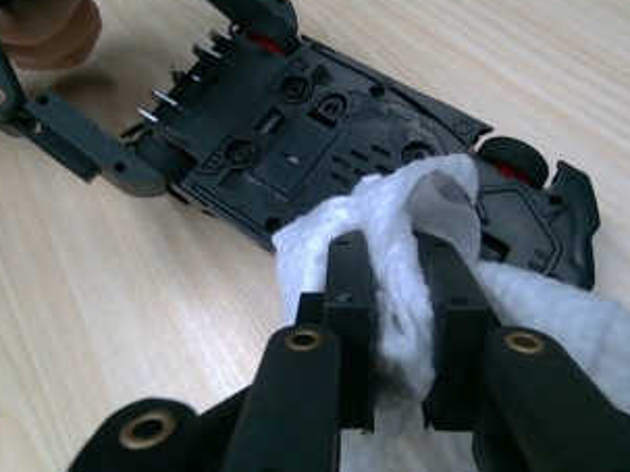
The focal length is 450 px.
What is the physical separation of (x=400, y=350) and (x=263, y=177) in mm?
76

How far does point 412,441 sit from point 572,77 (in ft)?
0.481

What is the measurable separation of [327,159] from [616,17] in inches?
5.35

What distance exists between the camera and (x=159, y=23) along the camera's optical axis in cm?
25.8

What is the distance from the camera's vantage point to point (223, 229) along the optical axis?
17.4 cm

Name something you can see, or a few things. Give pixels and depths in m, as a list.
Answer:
- bunched white wipe (391,206): 0.089 m
- car (319,121): 0.139 m

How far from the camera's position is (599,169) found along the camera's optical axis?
0.465 feet

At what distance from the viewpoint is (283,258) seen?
9.8 centimetres

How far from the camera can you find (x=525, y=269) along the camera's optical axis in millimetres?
96

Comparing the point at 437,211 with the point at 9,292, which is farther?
the point at 9,292

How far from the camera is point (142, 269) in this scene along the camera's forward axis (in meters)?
0.176

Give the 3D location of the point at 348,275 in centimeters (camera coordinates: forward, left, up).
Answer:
(7.8, -0.6, -0.7)

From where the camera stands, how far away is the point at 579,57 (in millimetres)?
165

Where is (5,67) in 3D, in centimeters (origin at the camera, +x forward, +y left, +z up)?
(12.9, 8.5, 4.7)

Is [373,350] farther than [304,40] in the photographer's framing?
No

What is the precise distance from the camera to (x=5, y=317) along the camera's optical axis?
184mm

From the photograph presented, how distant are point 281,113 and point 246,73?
0.021 m
